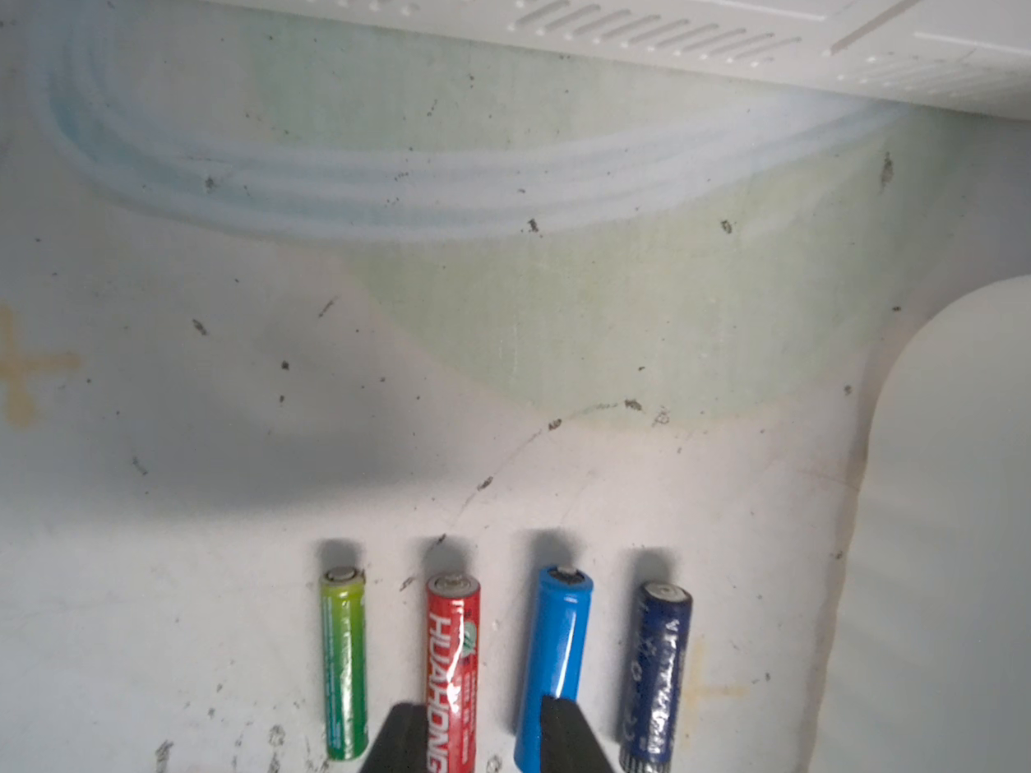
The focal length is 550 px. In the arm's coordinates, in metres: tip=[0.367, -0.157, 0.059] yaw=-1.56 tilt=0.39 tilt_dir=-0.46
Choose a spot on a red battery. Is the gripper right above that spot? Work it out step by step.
Red battery: at (453, 668)
Where the gripper would land: (457, 599)
Error right in the image ≈ -0.001 m
Error up in the image ≈ -0.016 m
Image right, in the arm's axes = (cos(yaw), sin(yaw)) = (cos(-1.56), sin(-1.56)) = (0.011, -1.000)
Image up, in the arm's axes = (-sin(yaw), cos(yaw)) = (1.000, 0.011)
Move = error right · image right + error up · image up = -0.001 · (0.011, -1.000) + (-0.016) · (1.000, 0.011) = (-0.016, 0.001) m
Target = tip + move = (0.367, -0.157) + (-0.016, 0.001) = (0.351, -0.156) m
Length of the move = √((-0.016)² + 0.001²) = 0.016 m
Lined up (within 0.02 m)? 0.016 < 0.02, so yes
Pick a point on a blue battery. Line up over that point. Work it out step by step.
Blue battery: at (555, 653)
Where the gripper would land: (457, 599)
Error right in the image ≈ 0.025 m
Error up in the image ≈ -0.015 m
Image right, in the arm's axes = (cos(yaw), sin(yaw)) = (cos(-1.56), sin(-1.56)) = (0.011, -1.000)
Image up, in the arm's axes = (-sin(yaw), cos(yaw)) = (1.000, 0.011)
Move = error right · image right + error up · image up = 0.025 · (0.011, -1.000) + (-0.015) · (1.000, 0.011) = (-0.015, -0.025) m
Target = tip + move = (0.367, -0.157) + (-0.015, -0.025) = (0.352, -0.182) m
Length of the move = √((-0.015)² + (-0.025)²) = 0.029 m
Already lined up (within 0.02 m)? 0.029 ≥ 0.02, so no
